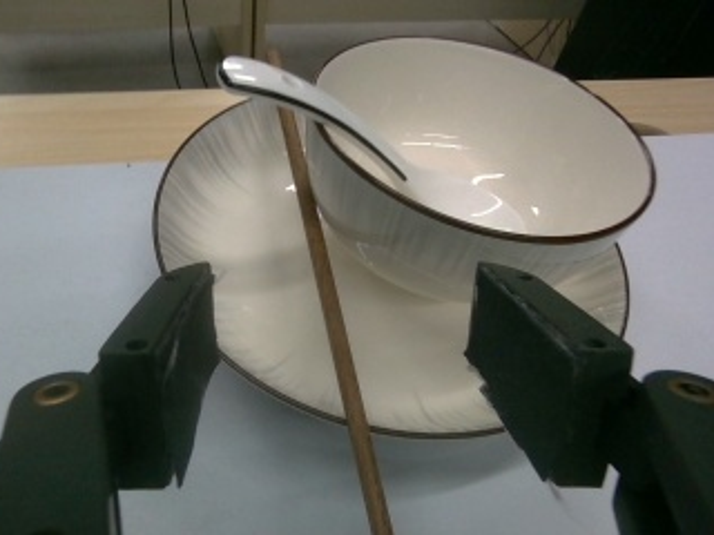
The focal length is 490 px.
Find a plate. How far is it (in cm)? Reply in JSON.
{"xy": [226, 224], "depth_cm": 20.4}
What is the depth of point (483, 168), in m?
0.196
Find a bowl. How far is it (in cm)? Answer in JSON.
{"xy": [489, 121], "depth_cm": 19.5}
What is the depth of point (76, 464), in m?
0.057
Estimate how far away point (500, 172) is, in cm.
19.3
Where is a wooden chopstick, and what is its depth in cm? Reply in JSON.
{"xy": [326, 279], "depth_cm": 15.6}
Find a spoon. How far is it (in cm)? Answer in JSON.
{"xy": [253, 79], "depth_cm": 13.7}
